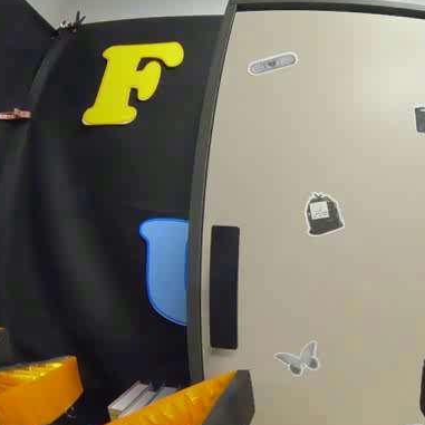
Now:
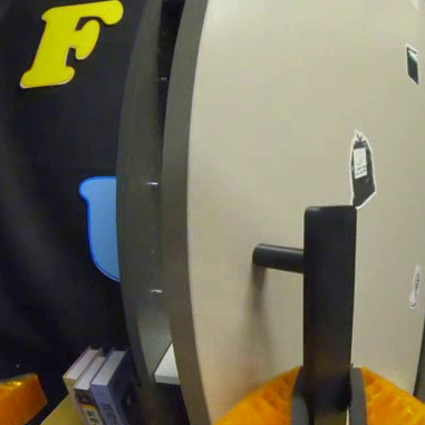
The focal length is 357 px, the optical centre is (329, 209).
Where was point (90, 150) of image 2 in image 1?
[152, 192]
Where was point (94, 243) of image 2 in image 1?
[152, 284]
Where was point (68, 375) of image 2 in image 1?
[113, 406]
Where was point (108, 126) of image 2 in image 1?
[173, 169]
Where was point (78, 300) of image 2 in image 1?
[131, 337]
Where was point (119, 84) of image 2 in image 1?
[184, 129]
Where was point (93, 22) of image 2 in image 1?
[154, 64]
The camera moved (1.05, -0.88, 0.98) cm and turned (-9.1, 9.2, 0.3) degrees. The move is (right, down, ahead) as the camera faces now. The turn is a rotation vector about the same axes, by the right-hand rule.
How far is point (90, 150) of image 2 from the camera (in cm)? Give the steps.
Match in image 1: (152, 192)
Lens distortion: too large to triangulate
Depth ≈ 68.2 cm
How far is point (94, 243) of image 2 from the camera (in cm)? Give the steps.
Match in image 1: (152, 284)
Lens distortion: too large to triangulate
Depth ≈ 70.3 cm
